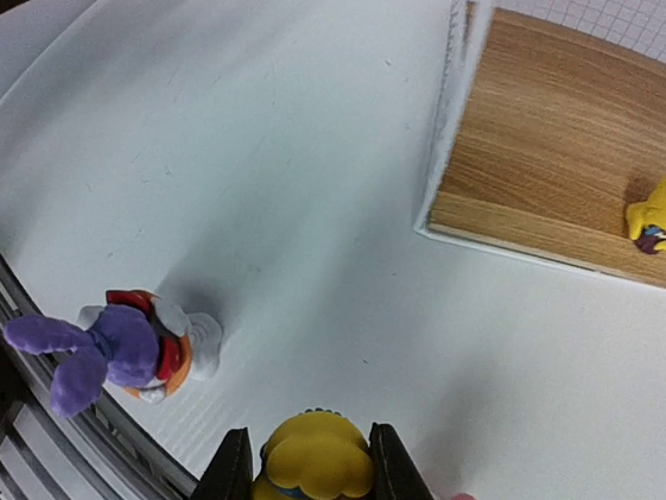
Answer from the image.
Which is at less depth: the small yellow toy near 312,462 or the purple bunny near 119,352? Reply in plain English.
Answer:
Going with the small yellow toy.
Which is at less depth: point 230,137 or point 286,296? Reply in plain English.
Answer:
Going with point 286,296.
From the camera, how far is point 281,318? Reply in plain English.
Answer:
Estimated at 8.2in.
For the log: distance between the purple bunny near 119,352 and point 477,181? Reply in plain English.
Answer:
Close to 7.5in.
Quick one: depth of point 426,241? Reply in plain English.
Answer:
About 8.5in.
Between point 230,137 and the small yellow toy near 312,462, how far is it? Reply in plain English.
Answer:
About 8.4in apart.
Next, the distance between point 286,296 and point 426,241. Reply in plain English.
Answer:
roughly 3.1in
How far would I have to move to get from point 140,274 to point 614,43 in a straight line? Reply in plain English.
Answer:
My estimate is 15.0in.
